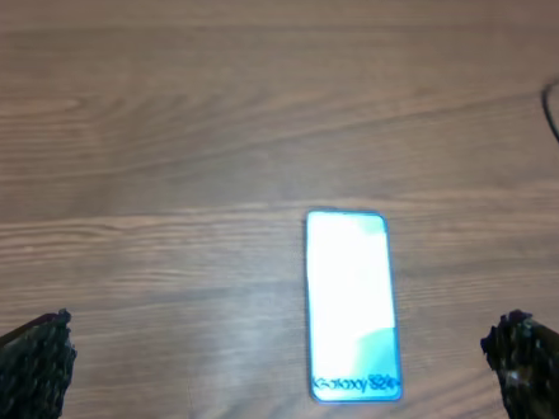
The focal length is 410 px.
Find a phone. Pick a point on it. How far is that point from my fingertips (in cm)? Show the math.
Where the fingertips would meet: pixel (265, 337), depth ≈ 9.5 cm
Phone: pixel (357, 375), depth ≈ 33.6 cm
Forward = object depth − fingertip depth = 33.6 − 9.5 = 24.1 cm
Right of the fingertips ≈ 7.3 cm
Down from the fingertips ≈ 11.7 cm
Straight-line distance = √(forward² + right² + down²) = √(24.1² + 7.3² + 11.7²) = 27.8 cm
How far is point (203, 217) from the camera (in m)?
0.370
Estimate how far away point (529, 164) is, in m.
0.441
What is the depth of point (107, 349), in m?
0.321
